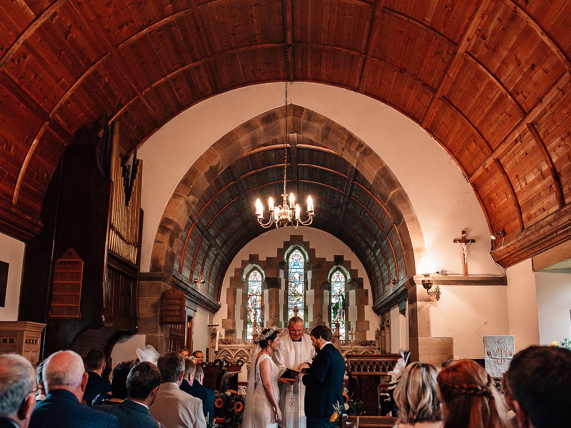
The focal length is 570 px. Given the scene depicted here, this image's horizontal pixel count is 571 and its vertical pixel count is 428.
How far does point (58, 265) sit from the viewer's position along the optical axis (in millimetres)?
7241

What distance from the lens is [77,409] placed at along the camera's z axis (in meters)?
2.42

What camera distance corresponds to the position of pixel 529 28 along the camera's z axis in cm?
594

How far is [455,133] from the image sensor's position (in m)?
8.68

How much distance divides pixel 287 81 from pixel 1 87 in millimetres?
4847

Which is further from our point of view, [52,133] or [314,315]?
[314,315]

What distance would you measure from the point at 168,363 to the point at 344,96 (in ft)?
22.7

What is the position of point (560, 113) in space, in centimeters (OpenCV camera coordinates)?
(303, -111, 627)

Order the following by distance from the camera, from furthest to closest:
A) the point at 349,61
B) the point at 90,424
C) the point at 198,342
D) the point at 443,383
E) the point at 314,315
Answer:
the point at 314,315 → the point at 198,342 → the point at 349,61 → the point at 90,424 → the point at 443,383

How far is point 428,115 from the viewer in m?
8.94

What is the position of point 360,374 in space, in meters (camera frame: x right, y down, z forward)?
(1.03, 2.21, 7.84)

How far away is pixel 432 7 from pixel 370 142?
2968 mm

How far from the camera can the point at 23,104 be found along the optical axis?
251 inches

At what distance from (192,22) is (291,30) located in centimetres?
152

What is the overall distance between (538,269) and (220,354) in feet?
38.6

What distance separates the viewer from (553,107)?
6333 millimetres

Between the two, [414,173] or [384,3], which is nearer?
[384,3]

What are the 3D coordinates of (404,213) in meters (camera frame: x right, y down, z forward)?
(1.93, -0.01, 9.21)

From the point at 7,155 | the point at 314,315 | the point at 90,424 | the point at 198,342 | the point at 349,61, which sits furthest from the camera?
the point at 314,315

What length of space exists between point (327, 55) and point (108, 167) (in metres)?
3.79

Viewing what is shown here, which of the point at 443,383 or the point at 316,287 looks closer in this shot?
the point at 443,383

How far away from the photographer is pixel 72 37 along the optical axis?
6.48 meters

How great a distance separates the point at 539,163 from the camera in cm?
707
